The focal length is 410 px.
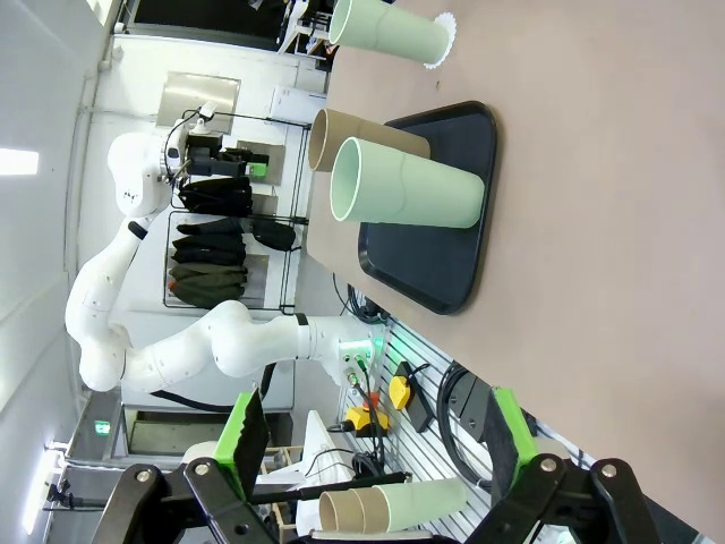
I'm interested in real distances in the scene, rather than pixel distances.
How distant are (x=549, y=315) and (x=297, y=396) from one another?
3.953m

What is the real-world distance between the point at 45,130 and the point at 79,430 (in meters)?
3.080

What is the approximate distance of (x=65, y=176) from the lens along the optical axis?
10.263 ft

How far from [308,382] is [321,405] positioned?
407 mm

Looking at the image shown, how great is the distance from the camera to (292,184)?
422.3cm

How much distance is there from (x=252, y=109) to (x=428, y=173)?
13.279 feet

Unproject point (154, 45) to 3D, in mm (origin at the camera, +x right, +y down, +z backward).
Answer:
(-2172, -2473, -3388)

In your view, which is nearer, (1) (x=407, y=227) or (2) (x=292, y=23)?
(1) (x=407, y=227)

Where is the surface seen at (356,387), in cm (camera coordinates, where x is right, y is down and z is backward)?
(-1.7, 24.5, -95.9)

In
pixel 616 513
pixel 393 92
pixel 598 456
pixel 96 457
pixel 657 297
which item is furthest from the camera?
pixel 96 457

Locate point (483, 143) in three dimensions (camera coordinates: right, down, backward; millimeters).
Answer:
(140, -164, -450)

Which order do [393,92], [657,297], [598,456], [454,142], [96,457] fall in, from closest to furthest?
1. [657,297]
2. [598,456]
3. [454,142]
4. [393,92]
5. [96,457]

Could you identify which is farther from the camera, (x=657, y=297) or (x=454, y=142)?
(x=454, y=142)

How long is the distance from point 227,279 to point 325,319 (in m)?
3.192

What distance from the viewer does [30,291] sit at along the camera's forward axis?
2.622 meters

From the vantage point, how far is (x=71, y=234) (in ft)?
11.318

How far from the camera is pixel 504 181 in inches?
16.54

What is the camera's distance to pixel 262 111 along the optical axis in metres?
3.921

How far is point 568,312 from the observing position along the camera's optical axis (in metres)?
0.335

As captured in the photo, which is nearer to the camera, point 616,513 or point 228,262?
point 616,513

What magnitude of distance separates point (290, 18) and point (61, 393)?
4089mm

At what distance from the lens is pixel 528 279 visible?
38.3 centimetres

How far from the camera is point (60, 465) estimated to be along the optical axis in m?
2.629
